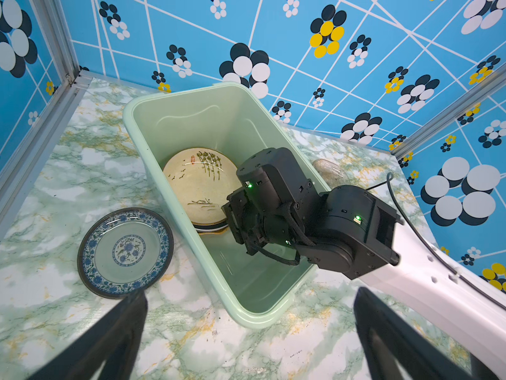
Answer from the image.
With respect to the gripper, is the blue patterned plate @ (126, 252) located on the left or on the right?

Left

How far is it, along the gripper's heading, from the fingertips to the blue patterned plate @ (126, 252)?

About 23.3 centimetres

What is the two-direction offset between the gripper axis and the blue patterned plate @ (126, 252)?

Left: 22.3 centimetres, then down: 20.5 centimetres

